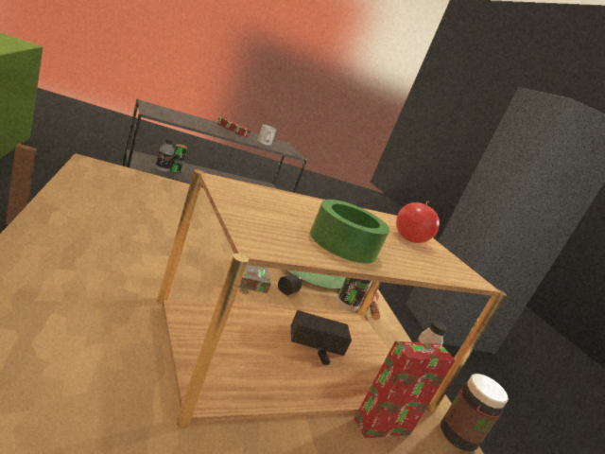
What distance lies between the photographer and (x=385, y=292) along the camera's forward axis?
10.050ft

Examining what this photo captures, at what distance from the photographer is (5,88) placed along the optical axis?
259.6 centimetres

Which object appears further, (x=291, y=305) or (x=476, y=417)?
(x=291, y=305)

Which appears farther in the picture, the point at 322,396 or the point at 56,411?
the point at 322,396

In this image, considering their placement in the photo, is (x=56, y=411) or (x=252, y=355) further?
(x=252, y=355)

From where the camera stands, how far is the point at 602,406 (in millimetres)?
2700

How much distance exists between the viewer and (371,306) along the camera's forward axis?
3.408ft

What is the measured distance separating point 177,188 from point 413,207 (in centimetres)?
81.6

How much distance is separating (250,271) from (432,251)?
15.69 inches

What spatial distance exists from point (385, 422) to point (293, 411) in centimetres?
14.4

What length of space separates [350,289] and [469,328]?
1946mm

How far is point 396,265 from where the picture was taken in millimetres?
657

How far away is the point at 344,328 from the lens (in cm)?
85.6

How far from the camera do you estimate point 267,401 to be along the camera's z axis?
667 millimetres

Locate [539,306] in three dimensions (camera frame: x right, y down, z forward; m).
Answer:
(2.025, 0.683, 3.758)

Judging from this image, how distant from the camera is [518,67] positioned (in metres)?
4.37

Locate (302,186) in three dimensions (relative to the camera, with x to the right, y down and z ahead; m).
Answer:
(0.005, -0.438, 4.786)

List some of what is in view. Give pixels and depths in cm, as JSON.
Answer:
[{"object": "jar", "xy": [474, 412], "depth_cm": 70.9}, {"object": "box", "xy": [256, 279], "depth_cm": 95.3}]
